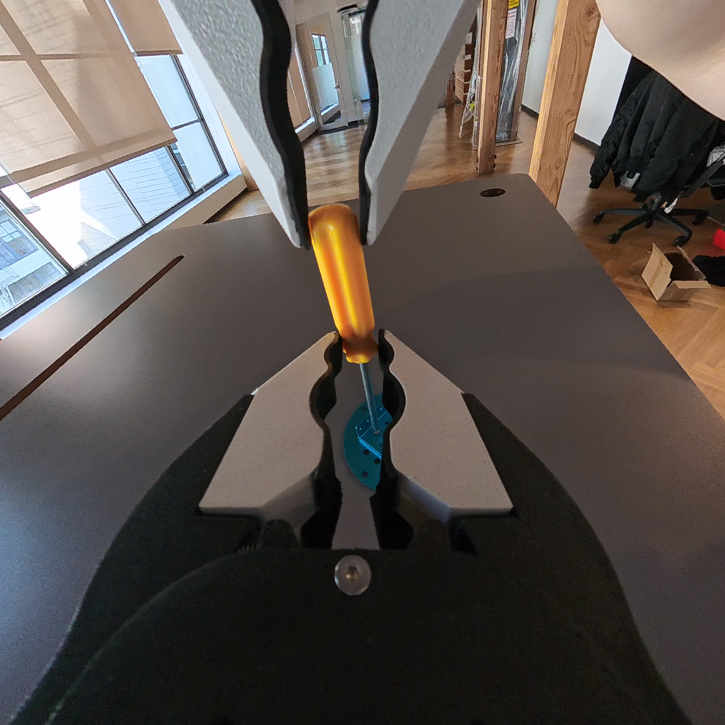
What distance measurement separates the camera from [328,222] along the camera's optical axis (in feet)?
0.326

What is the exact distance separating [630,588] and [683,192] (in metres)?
3.007

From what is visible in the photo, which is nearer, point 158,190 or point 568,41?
point 568,41

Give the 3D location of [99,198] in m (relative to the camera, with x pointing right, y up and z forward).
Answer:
(-2.997, 1.874, 3.466)

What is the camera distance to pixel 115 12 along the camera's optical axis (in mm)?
3495

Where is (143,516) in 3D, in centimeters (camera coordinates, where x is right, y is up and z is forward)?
(-4.5, -3.2, 6.3)

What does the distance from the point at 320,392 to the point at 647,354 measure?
241 millimetres

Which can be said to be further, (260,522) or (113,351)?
(113,351)

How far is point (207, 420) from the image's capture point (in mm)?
251

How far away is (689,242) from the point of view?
2.247m

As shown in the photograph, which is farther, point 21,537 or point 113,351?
point 113,351

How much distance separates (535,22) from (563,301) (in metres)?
7.075

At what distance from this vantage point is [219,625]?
0.045 meters

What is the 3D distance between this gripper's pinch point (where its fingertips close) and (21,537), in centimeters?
27.1

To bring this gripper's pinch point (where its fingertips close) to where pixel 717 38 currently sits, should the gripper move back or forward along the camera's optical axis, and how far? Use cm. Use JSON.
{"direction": "forward", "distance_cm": 2.6}

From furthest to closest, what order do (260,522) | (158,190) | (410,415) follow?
(158,190) → (410,415) → (260,522)

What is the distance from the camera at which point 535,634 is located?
0.143 ft

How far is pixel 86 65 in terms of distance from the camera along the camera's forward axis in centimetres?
322.9

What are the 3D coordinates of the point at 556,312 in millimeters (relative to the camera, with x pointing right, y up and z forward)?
(165, 43, 259)

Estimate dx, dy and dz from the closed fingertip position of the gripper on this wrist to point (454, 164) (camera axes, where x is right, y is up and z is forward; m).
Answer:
(1.347, 2.879, 4.300)

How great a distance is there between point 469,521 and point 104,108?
17.272 ft

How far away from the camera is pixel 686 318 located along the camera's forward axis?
171.5cm

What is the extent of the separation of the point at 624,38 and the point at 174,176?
578.1 centimetres

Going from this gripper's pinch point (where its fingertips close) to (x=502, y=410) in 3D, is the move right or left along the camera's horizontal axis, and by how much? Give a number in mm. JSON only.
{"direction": "right", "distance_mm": 95}

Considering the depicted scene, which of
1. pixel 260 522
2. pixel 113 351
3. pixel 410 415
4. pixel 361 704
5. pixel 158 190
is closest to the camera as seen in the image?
pixel 361 704

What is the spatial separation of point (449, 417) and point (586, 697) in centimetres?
5.5

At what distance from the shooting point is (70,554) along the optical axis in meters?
0.191
